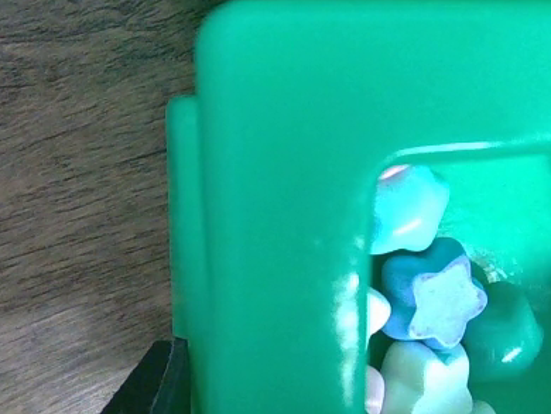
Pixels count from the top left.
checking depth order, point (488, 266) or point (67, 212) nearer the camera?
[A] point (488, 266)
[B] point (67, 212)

B

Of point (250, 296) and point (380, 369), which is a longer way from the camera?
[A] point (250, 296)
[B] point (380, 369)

B

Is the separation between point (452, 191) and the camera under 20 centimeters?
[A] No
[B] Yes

B

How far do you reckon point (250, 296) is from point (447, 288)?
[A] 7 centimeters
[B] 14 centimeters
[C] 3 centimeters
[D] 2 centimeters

A

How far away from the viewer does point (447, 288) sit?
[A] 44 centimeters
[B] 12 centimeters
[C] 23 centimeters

B

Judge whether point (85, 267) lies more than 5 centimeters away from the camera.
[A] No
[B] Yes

B

